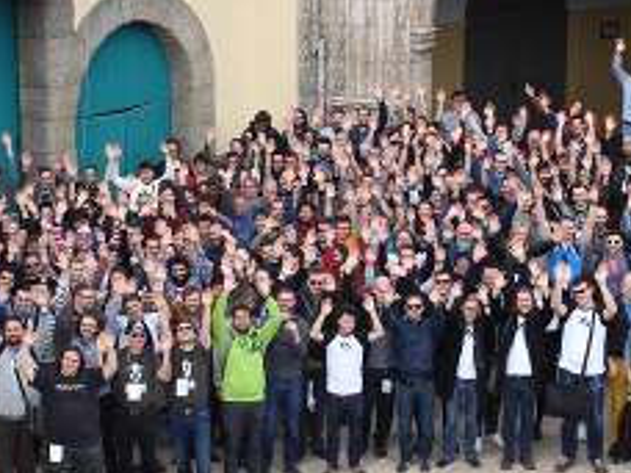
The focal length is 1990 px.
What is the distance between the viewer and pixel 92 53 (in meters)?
19.7

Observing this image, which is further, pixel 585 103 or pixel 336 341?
pixel 585 103

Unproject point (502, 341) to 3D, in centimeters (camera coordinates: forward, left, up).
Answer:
(1462, -138, -78)

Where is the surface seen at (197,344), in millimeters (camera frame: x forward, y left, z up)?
(13964, 826, -758)

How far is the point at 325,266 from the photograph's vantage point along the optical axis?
1563 cm

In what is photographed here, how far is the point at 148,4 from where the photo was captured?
66.0 feet

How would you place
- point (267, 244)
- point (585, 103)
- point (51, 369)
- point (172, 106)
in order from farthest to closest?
point (585, 103) → point (172, 106) → point (267, 244) → point (51, 369)

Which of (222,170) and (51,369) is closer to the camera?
(51,369)

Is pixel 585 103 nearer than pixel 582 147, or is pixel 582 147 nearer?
pixel 582 147

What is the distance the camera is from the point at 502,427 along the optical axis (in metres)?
15.1

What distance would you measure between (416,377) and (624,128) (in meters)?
6.36

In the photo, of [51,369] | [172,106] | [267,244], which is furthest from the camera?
[172,106]

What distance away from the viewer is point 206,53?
21.0 m

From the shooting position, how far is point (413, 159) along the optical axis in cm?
1886

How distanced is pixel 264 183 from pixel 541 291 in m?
3.92

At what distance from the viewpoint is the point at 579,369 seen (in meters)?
14.4

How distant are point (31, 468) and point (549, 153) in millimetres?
6750

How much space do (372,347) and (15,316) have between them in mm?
2609

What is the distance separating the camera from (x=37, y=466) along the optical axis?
1503 cm

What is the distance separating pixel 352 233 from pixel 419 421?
2.34 m

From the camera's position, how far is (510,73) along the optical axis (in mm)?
24677

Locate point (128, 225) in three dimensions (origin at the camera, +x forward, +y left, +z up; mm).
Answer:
(16862, 1583, 94)

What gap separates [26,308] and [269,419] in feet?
6.38
